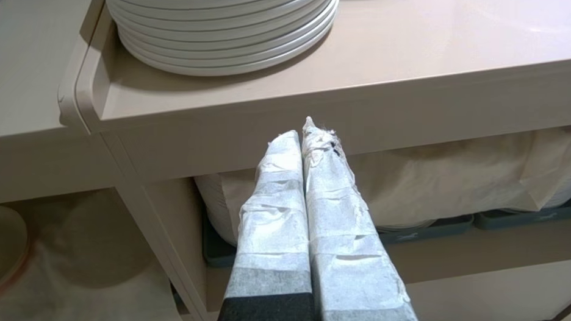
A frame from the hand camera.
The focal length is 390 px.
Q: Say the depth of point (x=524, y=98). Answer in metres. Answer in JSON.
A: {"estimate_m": 0.397}
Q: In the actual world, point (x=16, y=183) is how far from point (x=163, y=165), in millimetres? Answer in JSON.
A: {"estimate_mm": 147}
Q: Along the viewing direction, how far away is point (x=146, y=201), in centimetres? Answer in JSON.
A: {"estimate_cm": 44.4}
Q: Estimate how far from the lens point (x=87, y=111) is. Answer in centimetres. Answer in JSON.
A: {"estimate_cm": 32.6}
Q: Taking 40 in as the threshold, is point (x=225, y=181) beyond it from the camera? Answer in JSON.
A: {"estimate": false}
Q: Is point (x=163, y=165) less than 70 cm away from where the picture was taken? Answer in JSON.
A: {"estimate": true}
